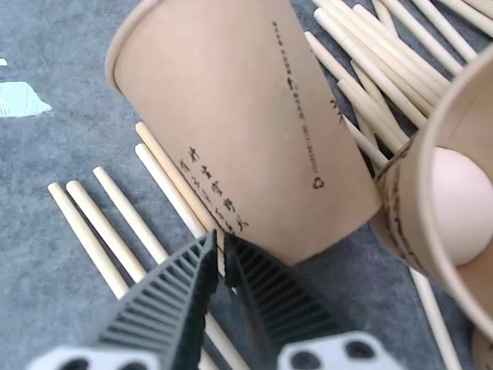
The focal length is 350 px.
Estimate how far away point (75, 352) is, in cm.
7.0
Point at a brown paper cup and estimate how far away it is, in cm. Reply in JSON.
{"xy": [221, 76], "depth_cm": 10.1}
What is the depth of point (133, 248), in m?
0.148
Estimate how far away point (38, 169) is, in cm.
15.3
